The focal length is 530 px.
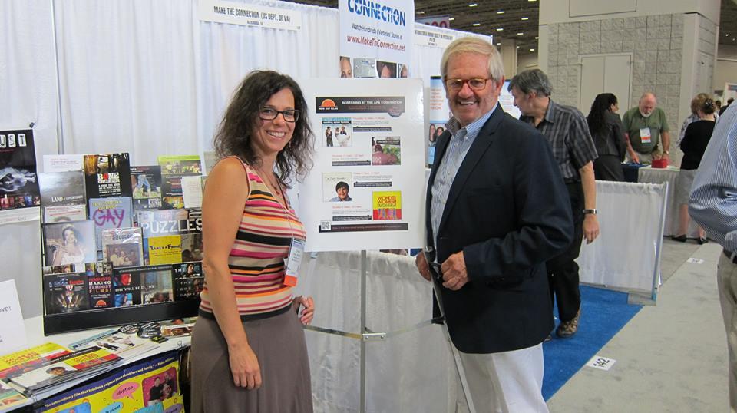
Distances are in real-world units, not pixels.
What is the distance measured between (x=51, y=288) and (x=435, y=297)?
51.0 inches

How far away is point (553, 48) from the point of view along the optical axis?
913 centimetres

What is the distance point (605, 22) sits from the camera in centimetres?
860

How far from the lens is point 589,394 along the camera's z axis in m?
2.76

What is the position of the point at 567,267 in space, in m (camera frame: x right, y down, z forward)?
(1.24, 0.38, 3.29)

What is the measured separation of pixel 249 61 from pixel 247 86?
213 centimetres

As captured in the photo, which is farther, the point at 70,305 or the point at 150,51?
the point at 150,51

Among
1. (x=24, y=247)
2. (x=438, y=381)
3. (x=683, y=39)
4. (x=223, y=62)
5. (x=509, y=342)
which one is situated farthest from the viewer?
(x=683, y=39)

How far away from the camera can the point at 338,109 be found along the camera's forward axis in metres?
2.04

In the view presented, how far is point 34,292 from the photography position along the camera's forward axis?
2.68 meters

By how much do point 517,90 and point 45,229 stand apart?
235 centimetres

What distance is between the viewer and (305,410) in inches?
63.2

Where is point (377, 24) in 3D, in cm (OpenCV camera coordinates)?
(7, -135, 392)

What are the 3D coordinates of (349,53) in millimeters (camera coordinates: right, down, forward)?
(-134, -1091, 3764)

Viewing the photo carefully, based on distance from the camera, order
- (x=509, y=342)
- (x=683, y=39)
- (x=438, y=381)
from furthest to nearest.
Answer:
(x=683, y=39) > (x=438, y=381) > (x=509, y=342)

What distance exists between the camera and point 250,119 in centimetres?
148

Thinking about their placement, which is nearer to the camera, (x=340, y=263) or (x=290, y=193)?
(x=340, y=263)

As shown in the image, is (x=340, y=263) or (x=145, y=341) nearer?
(x=145, y=341)

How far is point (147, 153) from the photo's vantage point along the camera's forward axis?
310 cm

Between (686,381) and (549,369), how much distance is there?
71 cm

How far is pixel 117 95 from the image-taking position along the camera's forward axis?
9.64ft

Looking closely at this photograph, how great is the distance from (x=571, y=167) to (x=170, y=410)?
231 cm

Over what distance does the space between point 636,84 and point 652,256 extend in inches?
204
